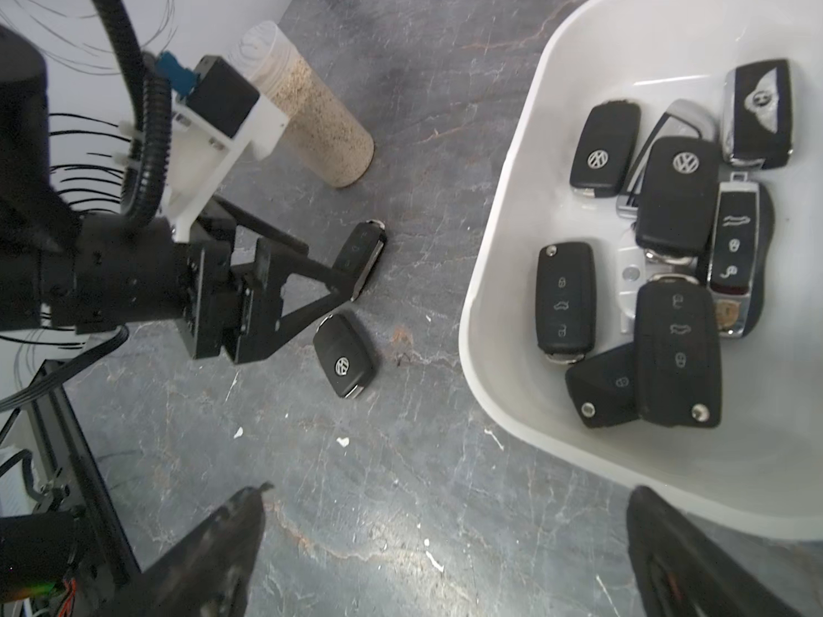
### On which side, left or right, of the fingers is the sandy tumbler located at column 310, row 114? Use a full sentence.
To grasp the sandy tumbler located at column 310, row 114, the jaws have to slide left.

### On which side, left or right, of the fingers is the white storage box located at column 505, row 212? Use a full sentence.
To grasp the white storage box located at column 505, row 212, the jaws have to slide right.

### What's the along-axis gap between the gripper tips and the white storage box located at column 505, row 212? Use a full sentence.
Ignoring sideways offset, the white storage box located at column 505, row 212 is ahead of the fingertips along the gripper's pointing direction by 0.140 meters.

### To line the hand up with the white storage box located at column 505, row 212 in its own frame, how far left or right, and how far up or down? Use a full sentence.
To line the gripper up with the white storage box located at column 505, row 212 in its own frame, it should move 0.032 meters right and 0.028 meters up.

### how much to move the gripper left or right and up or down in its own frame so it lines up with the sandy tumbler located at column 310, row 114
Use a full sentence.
The alignment correction needed for the sandy tumbler located at column 310, row 114 in the gripper's frame is 0.112 meters left and 0.067 meters up.

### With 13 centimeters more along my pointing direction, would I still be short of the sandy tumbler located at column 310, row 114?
yes

